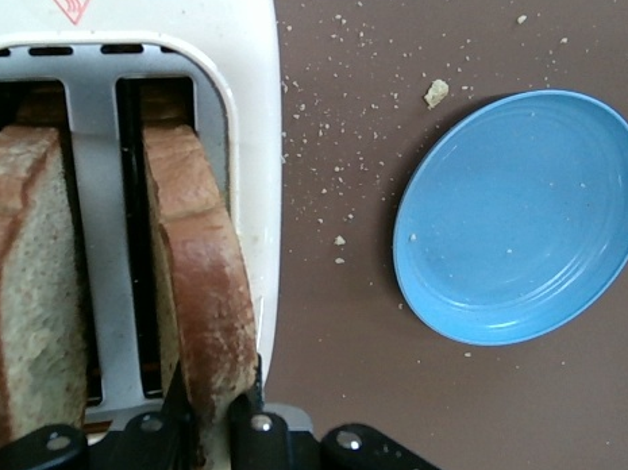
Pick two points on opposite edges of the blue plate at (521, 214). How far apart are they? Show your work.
Actual span: about 19.6 cm
Edges: (420, 317), (620, 117)
Span in pixels = sqrt((620 - 420)^2 + (317 - 117)^2) = 283 px
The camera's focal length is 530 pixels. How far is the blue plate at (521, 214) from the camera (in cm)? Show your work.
Depth = focal length * actual span / span in pixels = 530 * 19.6 / 283 = 36.7 cm
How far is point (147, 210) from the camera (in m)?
0.190
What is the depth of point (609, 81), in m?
0.376
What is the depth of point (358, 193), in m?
0.371
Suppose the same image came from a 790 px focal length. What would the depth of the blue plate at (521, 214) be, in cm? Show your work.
Depth = focal length * actual span / span in pixels = 790 * 19.6 / 283 = 54.7 cm
